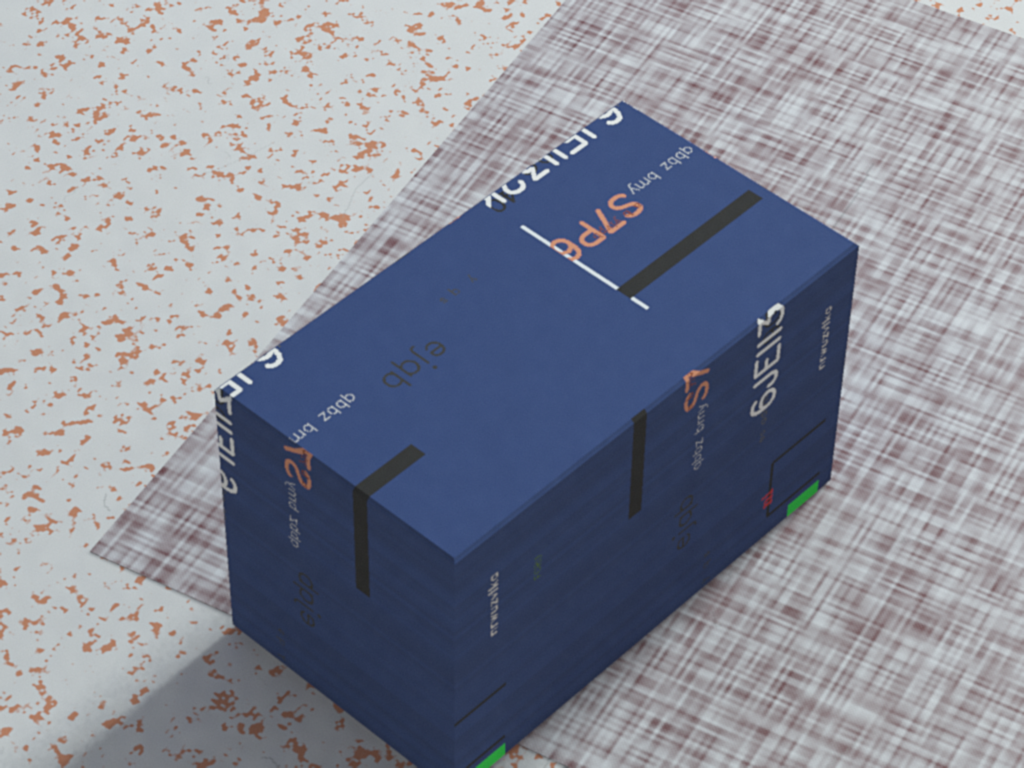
pixel <855, 314> camera distance (centimeters): 76.1
further back: pixel <418, 232> or the box located at <533, 437>: pixel <418, 232>
pixel <349, 663> observed depth (centimeters): 66.2
dist pixel <277, 462> to the box located at <533, 437> (centimeters): 5.1
viewer distance to pixel <137, 258> (centimeters): 77.1
pixel <695, 563> camera depth (centimeters): 69.1
